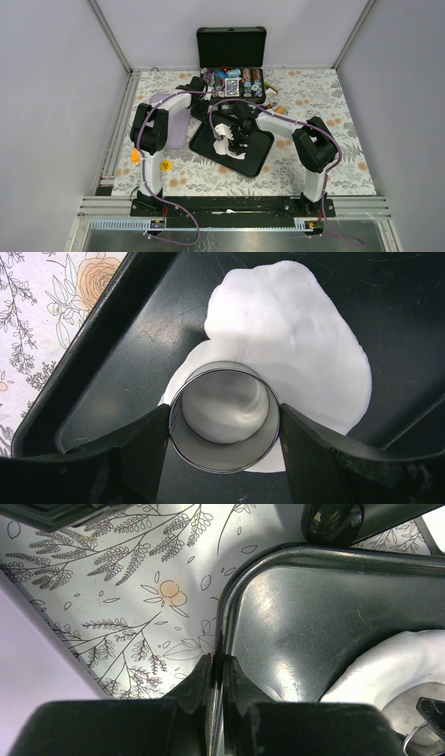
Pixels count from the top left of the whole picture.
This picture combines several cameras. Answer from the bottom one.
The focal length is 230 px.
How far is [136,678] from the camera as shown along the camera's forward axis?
0.158 metres

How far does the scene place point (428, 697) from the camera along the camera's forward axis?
0.198 m

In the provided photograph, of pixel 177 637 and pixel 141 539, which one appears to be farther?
pixel 177 637

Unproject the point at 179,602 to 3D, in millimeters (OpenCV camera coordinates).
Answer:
(-27, -18, 135)

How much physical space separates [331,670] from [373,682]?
3.7 cm

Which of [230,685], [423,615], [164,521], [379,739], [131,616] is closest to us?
[379,739]

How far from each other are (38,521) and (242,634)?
114 mm

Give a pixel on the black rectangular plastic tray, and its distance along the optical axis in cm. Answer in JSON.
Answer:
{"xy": [315, 608], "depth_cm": 14.9}

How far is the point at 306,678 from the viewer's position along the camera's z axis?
180mm

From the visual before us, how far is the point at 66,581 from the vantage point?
11.9 cm

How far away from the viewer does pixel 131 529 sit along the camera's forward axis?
0.112 meters

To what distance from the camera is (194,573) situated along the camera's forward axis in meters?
0.128

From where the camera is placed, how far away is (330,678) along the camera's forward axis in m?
0.184

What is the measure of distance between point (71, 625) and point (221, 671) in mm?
93

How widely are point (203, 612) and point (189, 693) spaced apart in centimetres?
6.8

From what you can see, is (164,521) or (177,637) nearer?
(164,521)

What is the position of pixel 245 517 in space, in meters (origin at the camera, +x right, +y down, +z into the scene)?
(0.011, -0.060, 0.117)

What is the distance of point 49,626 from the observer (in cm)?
13.0
